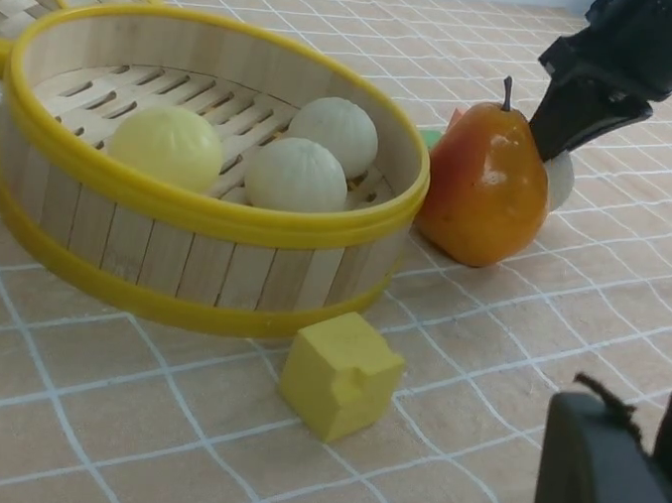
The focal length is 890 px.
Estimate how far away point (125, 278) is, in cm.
39.1
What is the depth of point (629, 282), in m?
0.56
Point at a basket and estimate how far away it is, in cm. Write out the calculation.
Pixel: (225, 268)
Opposite edges: (5, 107), (407, 241)
Apparent size = √((407 − 5)² + (241 − 107)²) = 424 px
Actual size ≈ 19.9 cm
Distance = focal length × actual size ÷ apparent size = 890 × 19.9 ÷ 424 = 41.8 cm
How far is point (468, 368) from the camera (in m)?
0.44
